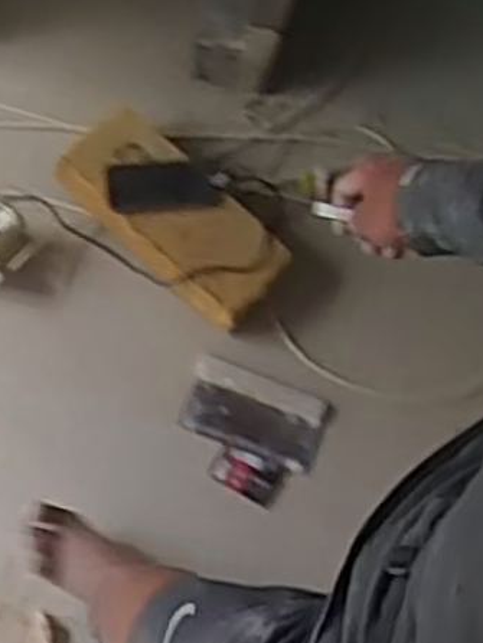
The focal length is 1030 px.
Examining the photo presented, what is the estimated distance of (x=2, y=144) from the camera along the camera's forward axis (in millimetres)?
1637

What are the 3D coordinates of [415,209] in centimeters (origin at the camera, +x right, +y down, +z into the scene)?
(12.7, -8.3, 76.3)

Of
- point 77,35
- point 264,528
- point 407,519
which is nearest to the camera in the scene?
point 407,519

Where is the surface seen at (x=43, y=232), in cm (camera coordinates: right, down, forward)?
(-30.7, -13.7, 157.8)

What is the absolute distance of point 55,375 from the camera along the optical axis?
5.288 ft

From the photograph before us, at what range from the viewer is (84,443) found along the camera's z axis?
1.61 meters

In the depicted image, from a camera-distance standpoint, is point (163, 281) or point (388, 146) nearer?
point (163, 281)

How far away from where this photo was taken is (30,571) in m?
1.46

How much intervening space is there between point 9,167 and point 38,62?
0.705 feet

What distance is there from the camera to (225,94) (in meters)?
1.72

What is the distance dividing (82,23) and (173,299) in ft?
1.64

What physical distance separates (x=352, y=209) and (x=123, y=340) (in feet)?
2.73

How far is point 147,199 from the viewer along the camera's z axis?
61.25 inches

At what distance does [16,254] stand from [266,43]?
50.6cm

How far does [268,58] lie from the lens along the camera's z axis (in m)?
1.59

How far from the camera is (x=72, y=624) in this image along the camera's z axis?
56.86 inches

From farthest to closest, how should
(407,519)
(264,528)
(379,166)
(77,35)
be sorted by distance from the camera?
(77,35)
(264,528)
(379,166)
(407,519)

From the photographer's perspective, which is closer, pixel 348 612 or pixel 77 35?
pixel 348 612

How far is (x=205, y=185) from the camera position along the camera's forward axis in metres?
1.57

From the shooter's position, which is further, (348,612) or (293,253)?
(293,253)

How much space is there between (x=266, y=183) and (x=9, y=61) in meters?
0.50

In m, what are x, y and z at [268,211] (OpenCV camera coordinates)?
(0.042, -0.172, 1.598)

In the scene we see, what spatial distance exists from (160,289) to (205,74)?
373mm
